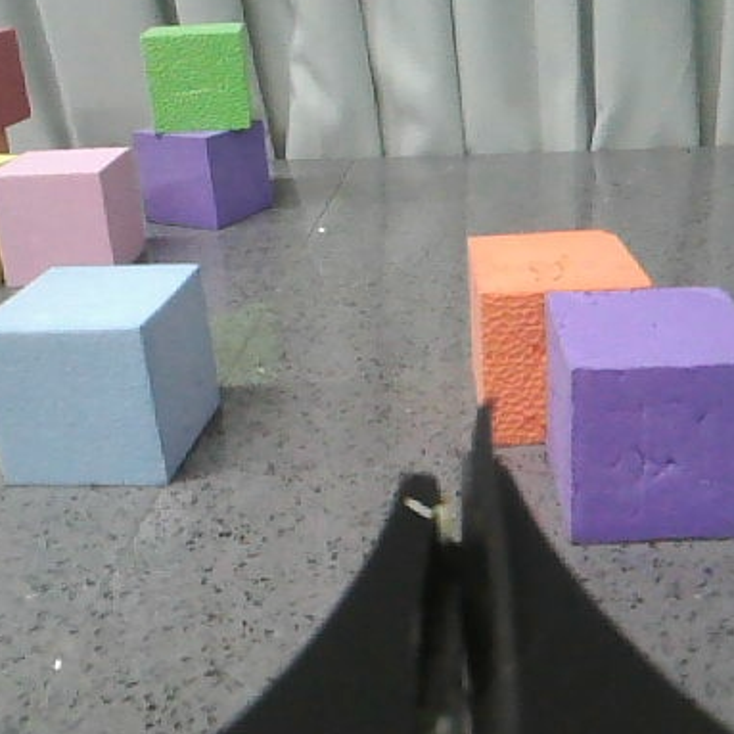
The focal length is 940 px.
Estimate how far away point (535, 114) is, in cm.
77.9
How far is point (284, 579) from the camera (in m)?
0.277
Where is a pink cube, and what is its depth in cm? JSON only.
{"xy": [66, 206], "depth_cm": 50.4}
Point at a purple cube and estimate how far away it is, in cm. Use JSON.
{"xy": [662, 372], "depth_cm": 26.5}
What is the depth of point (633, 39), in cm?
74.1
